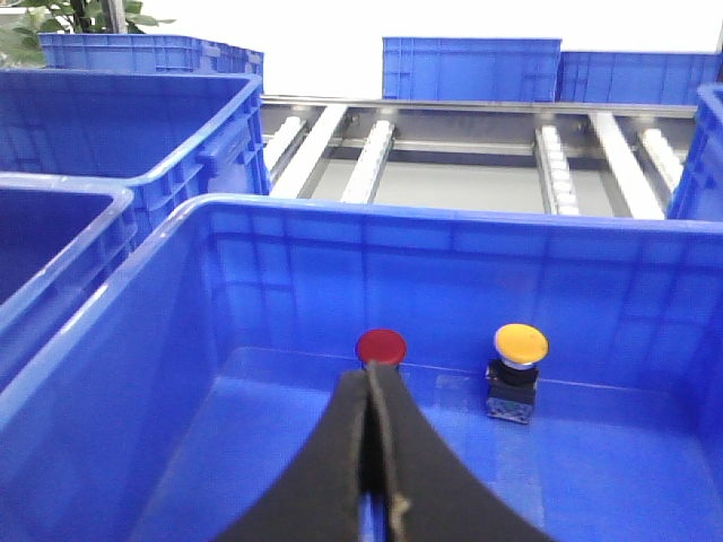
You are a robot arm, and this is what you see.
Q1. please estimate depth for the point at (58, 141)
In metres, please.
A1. around 0.796 metres

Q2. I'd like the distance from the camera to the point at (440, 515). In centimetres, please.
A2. around 6.6 centimetres

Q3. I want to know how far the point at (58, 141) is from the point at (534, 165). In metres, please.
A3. around 0.744 metres

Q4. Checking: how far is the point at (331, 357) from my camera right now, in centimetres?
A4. around 49.8 centimetres

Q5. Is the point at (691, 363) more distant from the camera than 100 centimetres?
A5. nope

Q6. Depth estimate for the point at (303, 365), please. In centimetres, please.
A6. around 49.3 centimetres

